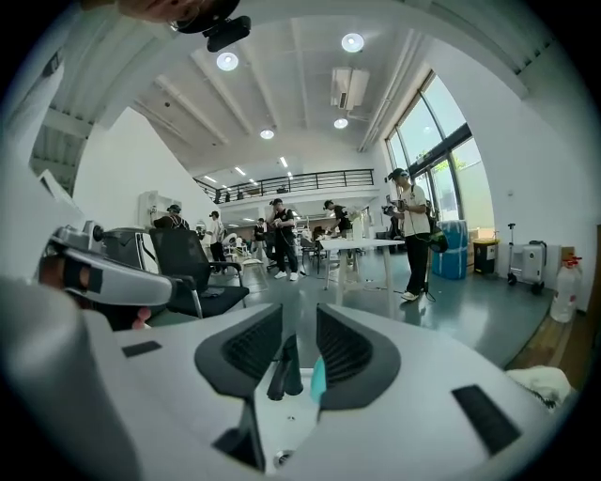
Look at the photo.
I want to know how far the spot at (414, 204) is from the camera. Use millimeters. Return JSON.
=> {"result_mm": 1369}
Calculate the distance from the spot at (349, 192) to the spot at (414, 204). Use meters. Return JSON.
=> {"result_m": 4.402}
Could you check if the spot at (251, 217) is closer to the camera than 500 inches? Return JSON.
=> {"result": true}
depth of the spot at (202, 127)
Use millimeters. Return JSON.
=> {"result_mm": 4400}
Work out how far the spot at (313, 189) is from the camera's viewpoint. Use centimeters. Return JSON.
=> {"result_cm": 574.3}
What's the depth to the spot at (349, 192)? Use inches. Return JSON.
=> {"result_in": 215.2}
